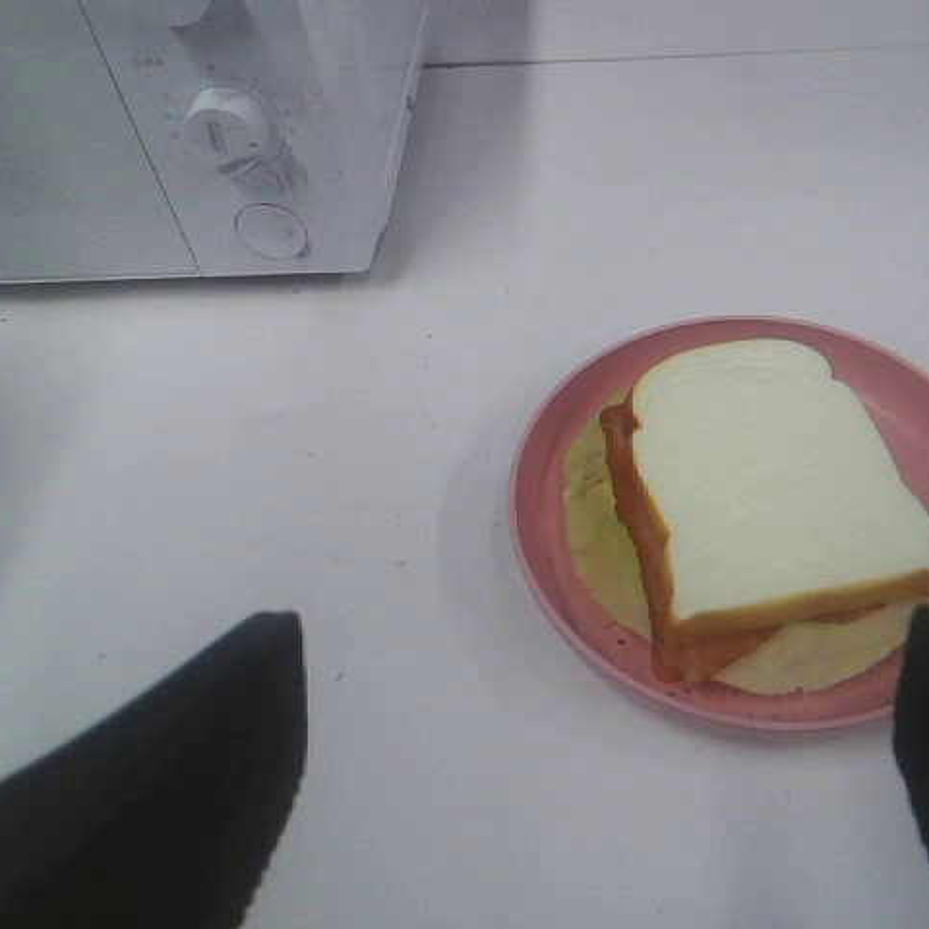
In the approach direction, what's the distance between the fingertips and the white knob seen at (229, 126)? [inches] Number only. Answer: 14.2
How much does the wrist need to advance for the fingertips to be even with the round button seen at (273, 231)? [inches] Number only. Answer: 16.1
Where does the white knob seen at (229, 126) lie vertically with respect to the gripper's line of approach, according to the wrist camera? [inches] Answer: up: 1.7
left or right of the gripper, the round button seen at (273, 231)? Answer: left
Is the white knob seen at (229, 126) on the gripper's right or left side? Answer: left
